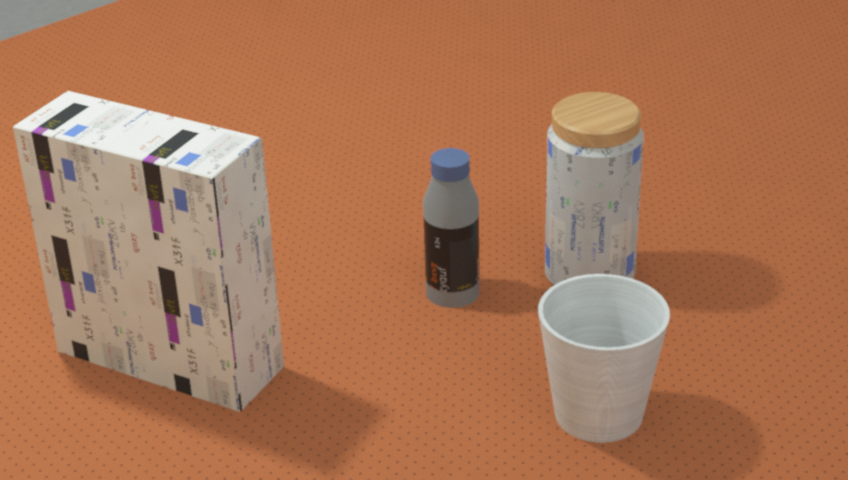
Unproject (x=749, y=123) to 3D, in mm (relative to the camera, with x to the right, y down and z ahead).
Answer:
(315, -113, 1431)

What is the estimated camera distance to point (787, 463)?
1020 mm

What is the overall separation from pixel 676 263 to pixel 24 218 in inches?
22.61

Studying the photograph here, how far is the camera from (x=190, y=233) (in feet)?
3.31

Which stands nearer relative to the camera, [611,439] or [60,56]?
[611,439]

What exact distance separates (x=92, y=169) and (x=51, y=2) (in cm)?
285.3

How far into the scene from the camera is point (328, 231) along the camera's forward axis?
1287 mm

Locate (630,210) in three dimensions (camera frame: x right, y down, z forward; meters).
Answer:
(0.161, -0.023, 1.154)

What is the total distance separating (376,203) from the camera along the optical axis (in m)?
1.32

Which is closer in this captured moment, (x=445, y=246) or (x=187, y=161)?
(x=187, y=161)

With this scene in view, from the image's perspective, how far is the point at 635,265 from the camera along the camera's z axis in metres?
1.20

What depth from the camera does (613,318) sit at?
1067 millimetres

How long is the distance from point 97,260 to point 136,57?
565 mm

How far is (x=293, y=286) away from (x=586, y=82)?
45.0 centimetres

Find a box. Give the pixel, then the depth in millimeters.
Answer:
[154,245], 1034 millimeters

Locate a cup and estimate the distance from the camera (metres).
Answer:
(601,376), 0.999 metres

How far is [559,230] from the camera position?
3.824ft

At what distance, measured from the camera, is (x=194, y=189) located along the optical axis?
3.238 feet

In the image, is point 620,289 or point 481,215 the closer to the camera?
point 620,289
